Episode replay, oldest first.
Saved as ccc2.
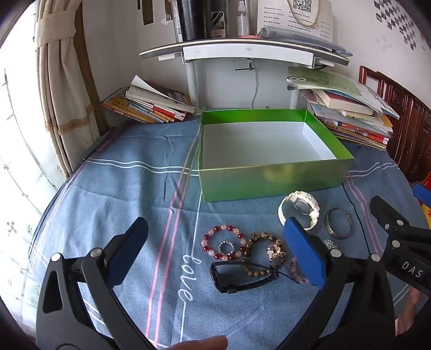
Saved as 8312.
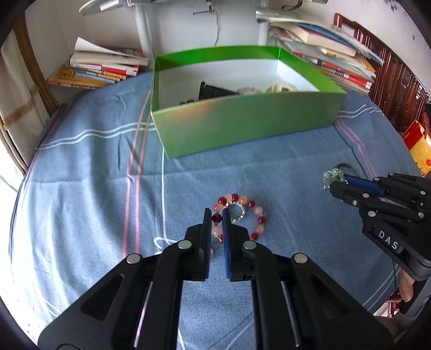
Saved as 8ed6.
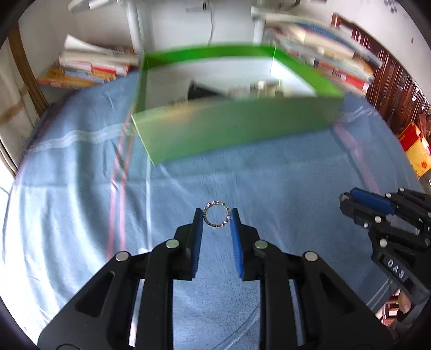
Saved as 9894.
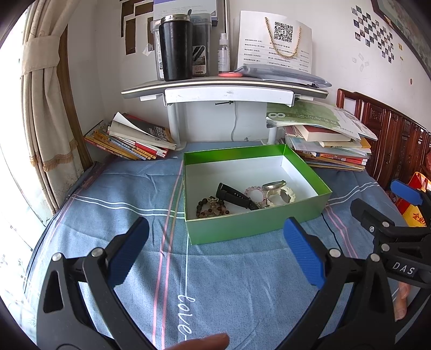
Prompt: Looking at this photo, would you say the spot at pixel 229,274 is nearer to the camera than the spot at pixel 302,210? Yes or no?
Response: Yes

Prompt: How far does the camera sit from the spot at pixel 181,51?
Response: The depth is 27.5 centimetres.

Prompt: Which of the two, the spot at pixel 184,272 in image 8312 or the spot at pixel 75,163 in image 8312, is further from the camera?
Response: Looks like the spot at pixel 75,163 in image 8312.

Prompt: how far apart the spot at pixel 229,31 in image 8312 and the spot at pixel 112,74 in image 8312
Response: That's roughly 37.8 centimetres.

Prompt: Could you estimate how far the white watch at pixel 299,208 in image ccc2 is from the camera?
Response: Estimated at 23.7 centimetres.

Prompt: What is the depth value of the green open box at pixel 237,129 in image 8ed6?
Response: Roughly 17.3 centimetres.

